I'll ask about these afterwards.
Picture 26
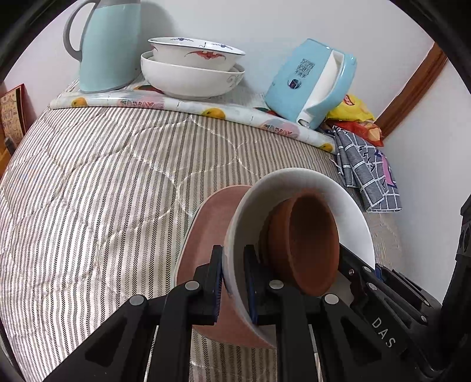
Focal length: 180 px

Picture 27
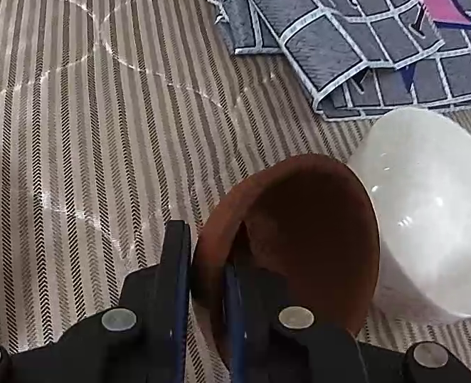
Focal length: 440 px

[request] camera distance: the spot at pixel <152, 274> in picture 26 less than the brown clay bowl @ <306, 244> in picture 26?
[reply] no
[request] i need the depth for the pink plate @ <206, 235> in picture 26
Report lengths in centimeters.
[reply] 14.3
